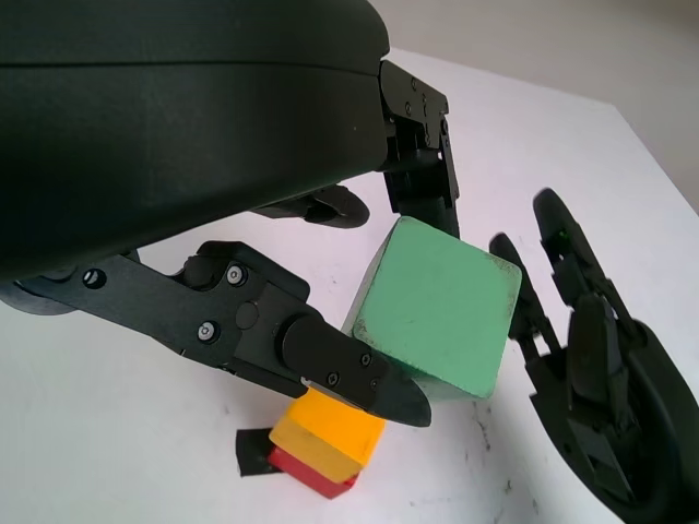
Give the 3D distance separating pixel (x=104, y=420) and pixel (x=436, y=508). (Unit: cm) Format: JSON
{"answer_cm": 21.6}
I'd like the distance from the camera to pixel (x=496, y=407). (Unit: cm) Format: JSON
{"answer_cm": 33.9}
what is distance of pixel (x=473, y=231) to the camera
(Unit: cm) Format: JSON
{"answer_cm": 44.4}
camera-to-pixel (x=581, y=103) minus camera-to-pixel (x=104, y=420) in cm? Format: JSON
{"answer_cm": 45.6}
